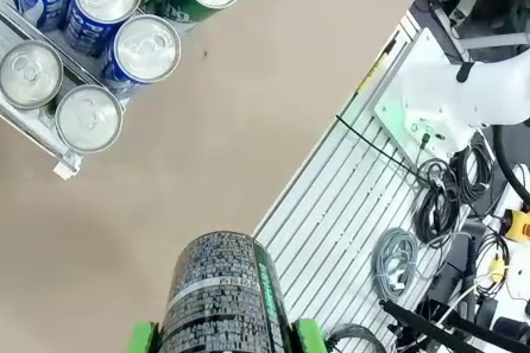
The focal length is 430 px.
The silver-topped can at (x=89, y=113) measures 5 cm across.
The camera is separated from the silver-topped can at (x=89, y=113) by 31 cm.
